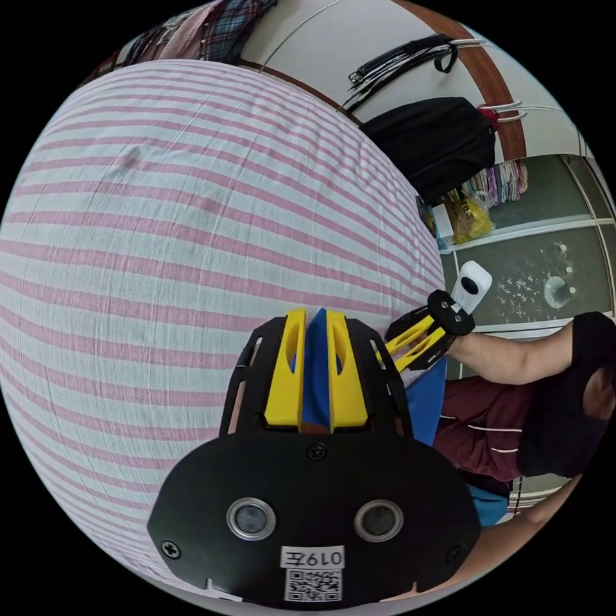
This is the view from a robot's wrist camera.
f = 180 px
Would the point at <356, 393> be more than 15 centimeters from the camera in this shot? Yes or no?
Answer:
No.
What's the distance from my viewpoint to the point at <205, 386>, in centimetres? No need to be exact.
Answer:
About 15 centimeters from the camera.
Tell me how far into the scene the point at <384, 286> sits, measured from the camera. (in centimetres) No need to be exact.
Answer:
Maybe 31 centimeters.
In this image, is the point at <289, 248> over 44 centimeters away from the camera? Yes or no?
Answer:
No.
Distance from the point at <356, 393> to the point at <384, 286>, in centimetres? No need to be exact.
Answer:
Best guess: 27 centimeters.
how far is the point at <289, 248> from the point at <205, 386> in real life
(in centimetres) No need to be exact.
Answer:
I'd say 17 centimeters.
